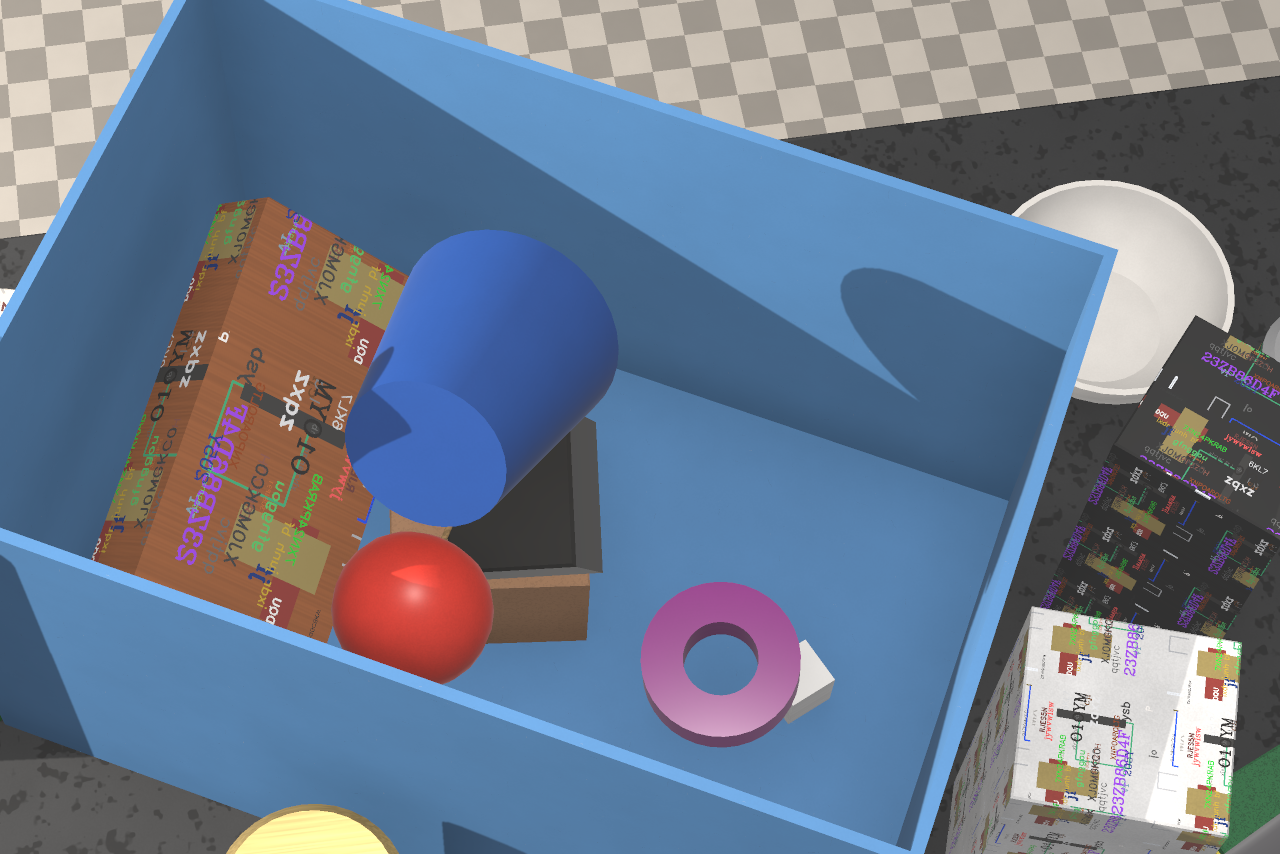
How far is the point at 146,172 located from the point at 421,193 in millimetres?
133

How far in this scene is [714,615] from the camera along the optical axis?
1118 millimetres

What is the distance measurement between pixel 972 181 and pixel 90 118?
3.582ft

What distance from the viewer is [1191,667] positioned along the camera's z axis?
3.132 ft

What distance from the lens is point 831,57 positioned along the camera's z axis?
87.71 inches

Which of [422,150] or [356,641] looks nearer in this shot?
[356,641]

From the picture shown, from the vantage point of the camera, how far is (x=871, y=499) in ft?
3.91

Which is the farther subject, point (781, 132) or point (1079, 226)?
point (781, 132)

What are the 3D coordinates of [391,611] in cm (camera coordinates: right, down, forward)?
(-9.4, 6.9, 99.2)

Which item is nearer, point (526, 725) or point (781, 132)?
point (526, 725)

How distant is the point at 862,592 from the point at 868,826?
0.11 meters

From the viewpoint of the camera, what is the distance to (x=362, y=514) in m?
1.11

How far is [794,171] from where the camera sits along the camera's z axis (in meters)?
1.03

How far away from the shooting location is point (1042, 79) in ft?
7.31

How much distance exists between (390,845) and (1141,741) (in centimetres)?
28.4

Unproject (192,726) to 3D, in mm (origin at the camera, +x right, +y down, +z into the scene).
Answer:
(-176, 118, 1038)

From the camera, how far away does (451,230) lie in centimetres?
116.1
